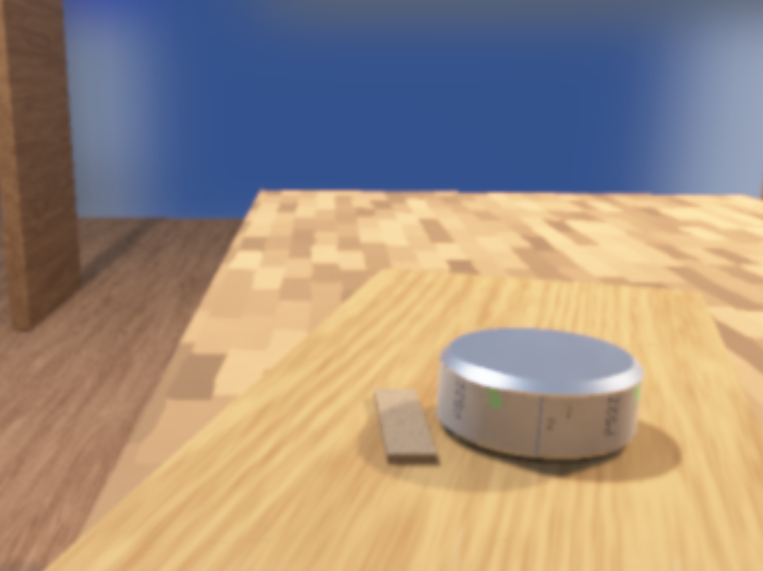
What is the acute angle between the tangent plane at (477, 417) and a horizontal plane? 90 degrees
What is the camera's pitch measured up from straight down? 77 degrees
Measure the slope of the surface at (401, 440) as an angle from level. 0 degrees
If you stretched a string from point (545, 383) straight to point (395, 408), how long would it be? 77 mm
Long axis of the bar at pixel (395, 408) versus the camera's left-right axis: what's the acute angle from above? 85 degrees
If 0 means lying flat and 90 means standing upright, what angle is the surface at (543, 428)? 90 degrees
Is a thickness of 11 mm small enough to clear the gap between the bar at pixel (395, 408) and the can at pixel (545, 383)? no
